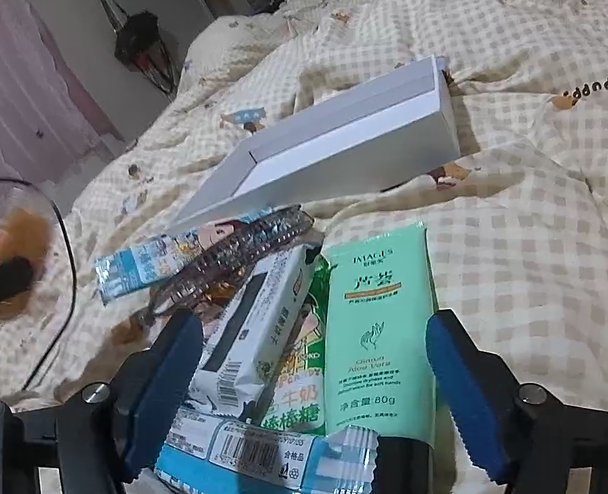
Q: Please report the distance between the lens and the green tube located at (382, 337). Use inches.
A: 5.7 inches
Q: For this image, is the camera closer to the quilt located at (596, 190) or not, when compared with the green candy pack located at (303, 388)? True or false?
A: false
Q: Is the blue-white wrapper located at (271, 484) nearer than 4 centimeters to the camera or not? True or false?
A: false
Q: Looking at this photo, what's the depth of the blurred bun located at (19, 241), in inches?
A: 6.7 inches
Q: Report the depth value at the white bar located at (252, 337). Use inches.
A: 6.7 inches
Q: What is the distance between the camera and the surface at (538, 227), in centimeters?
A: 17.4 centimeters
